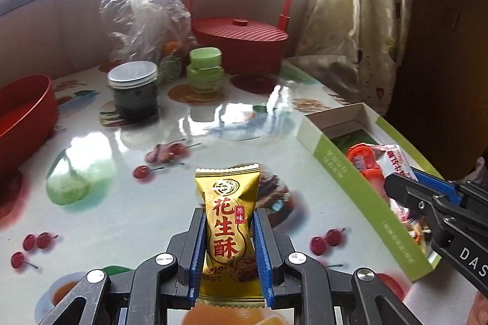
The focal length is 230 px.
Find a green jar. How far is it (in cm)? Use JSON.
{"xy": [205, 69], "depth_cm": 33.5}
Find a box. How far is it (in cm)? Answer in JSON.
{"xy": [358, 190], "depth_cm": 21.9}
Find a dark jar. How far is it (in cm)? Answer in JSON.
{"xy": [134, 90], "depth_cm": 27.8}
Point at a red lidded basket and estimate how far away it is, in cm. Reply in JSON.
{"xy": [240, 42], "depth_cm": 37.7}
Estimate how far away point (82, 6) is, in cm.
33.7
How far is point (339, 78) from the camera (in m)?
0.620
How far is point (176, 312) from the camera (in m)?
0.143
